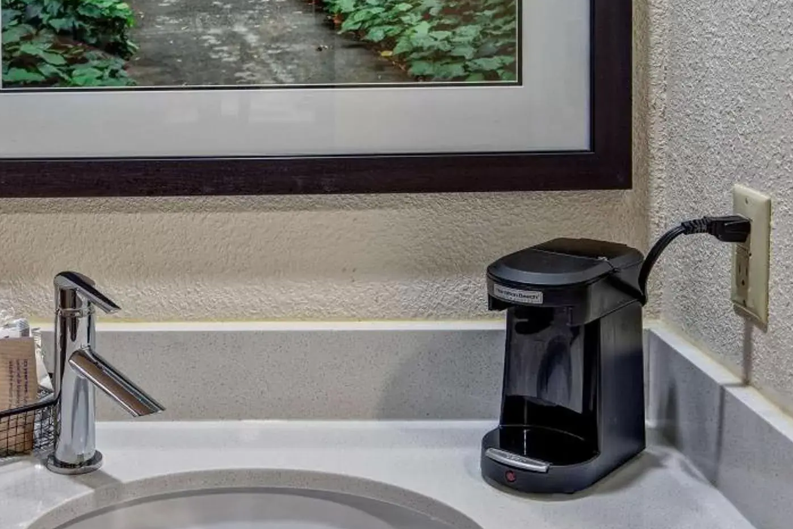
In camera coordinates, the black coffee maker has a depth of 1.5 m.
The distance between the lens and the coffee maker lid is 1.5 m.
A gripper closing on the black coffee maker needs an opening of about 0.1 m.
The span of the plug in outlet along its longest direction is 0.1 m.
